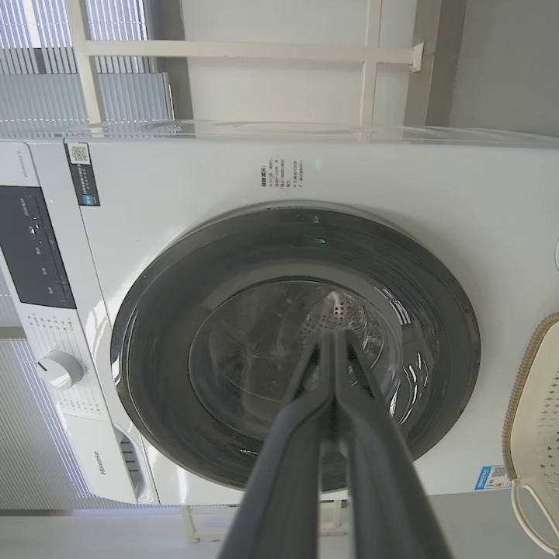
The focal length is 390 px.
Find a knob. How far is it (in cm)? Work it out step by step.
Pixel: (61, 371)
Edges: (48, 355), (71, 385)
Apparent size = sqrt((71 - 48)**2 + (385 - 355)**2) = 38 px
Real size ~ 4.9 cm
Distance = focal length * real size / apparent size = 390 * 4.9 / 38 = 50.3 cm
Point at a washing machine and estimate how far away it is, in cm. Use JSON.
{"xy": [203, 239], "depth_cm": 37.8}
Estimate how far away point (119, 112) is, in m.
1.171
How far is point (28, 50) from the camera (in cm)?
108.9
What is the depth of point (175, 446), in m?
0.535
